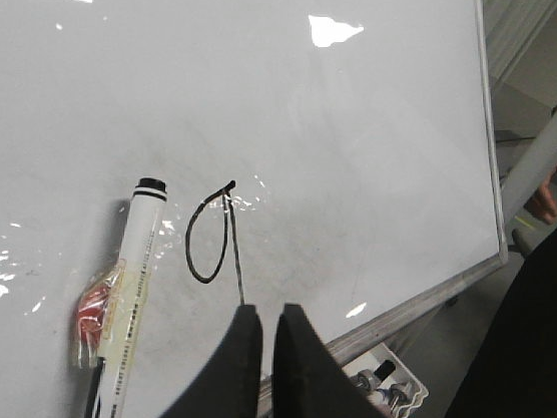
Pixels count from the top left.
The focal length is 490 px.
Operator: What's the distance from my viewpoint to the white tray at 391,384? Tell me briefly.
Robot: 59 cm.
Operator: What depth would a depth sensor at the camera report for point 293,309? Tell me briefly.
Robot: 11 cm.
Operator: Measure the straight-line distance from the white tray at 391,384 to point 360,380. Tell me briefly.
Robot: I'd say 4 cm.
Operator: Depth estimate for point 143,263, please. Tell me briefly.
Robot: 23 cm, roughly.
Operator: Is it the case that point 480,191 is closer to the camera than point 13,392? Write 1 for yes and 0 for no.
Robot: 0
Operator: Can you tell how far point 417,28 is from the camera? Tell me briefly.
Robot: Looks like 48 cm.
